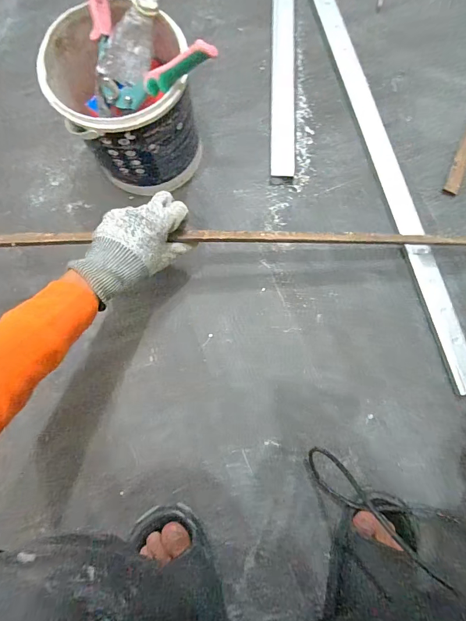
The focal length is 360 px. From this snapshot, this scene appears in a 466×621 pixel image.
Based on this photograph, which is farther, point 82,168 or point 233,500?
point 82,168

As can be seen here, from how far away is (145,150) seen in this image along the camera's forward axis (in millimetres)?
491

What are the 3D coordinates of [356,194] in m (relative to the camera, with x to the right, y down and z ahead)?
(0.214, -0.202, 0.605)

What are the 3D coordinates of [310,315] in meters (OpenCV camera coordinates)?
(0.129, 0.007, 0.589)

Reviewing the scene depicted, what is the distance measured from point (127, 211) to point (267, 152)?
0.309 m

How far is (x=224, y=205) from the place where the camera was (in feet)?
2.022

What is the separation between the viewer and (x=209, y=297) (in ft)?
1.941

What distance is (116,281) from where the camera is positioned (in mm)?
439

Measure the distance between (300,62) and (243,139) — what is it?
0.191 m

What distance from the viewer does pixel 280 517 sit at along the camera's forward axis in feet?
1.807

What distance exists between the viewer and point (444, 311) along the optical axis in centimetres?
55.7

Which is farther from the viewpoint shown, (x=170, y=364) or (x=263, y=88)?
(x=263, y=88)

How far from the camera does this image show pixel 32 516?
1.826 ft

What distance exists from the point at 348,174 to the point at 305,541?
59.4 centimetres

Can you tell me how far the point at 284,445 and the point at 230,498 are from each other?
0.112 metres

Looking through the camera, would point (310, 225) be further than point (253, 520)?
Yes

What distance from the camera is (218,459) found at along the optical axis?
1.856 ft

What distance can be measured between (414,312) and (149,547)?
527mm

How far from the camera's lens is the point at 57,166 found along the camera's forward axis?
0.628 meters

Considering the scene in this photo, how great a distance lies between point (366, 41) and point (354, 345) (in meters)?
0.585

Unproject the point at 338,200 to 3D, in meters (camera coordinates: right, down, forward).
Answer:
(0.184, -0.192, 0.609)
